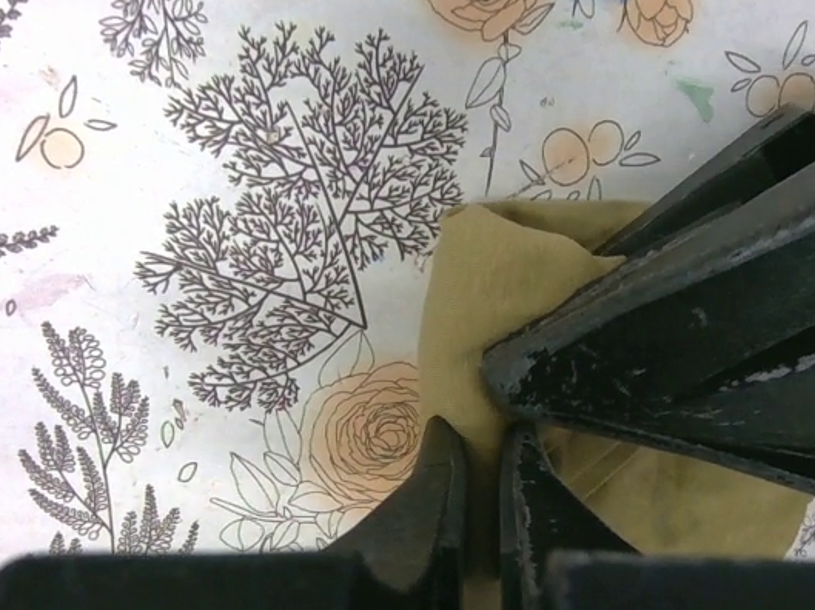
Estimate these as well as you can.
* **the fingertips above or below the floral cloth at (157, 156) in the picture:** Below.
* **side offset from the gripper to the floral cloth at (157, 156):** Left: 6.4 cm.
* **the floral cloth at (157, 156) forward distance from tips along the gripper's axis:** 3.1 cm.
